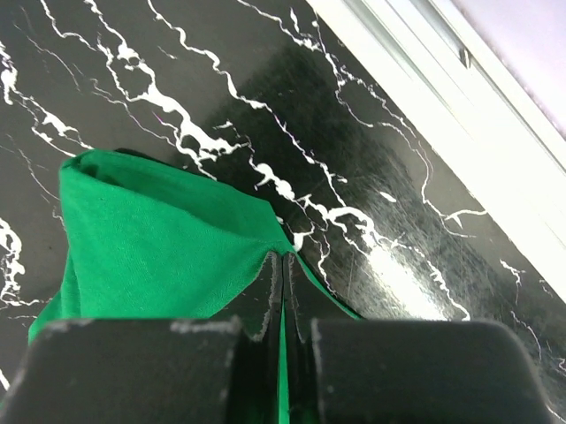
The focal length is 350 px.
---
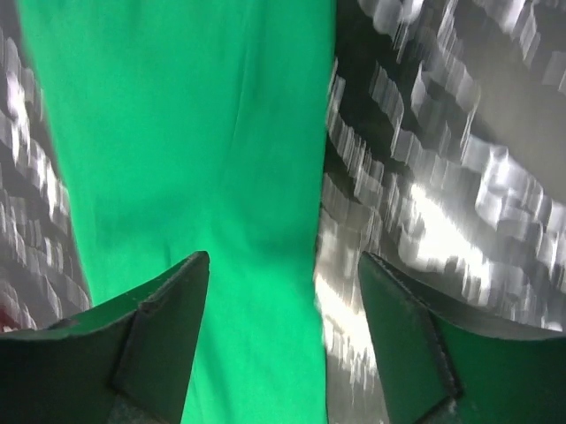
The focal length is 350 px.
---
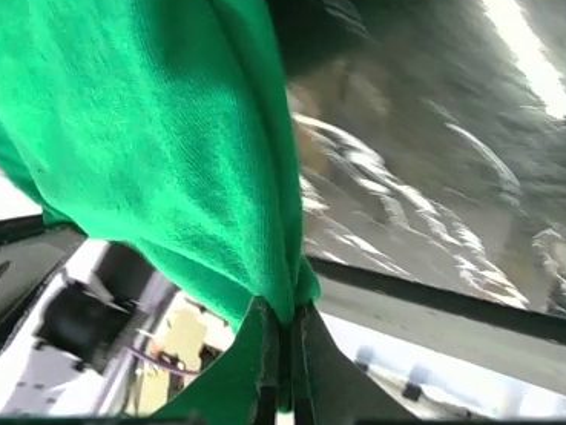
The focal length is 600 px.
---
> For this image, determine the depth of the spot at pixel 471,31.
0.108 metres.
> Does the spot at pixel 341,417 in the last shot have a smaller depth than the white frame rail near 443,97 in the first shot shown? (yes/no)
Yes.
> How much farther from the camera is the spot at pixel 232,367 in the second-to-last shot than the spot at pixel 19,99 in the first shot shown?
0.069 metres.
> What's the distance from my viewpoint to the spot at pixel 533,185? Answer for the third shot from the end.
0.192 metres.
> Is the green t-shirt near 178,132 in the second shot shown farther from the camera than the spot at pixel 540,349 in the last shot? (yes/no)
No.
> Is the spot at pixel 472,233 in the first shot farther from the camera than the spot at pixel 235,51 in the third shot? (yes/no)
Yes.
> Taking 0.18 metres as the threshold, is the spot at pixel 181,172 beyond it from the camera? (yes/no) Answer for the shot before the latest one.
Yes.
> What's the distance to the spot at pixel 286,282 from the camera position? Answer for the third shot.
0.135 metres.
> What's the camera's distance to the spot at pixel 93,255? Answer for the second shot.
0.292 metres.
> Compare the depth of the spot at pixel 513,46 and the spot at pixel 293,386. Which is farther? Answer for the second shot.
The spot at pixel 293,386.
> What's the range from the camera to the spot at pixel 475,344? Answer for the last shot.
0.364 metres.
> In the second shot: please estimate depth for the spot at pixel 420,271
0.233 metres.
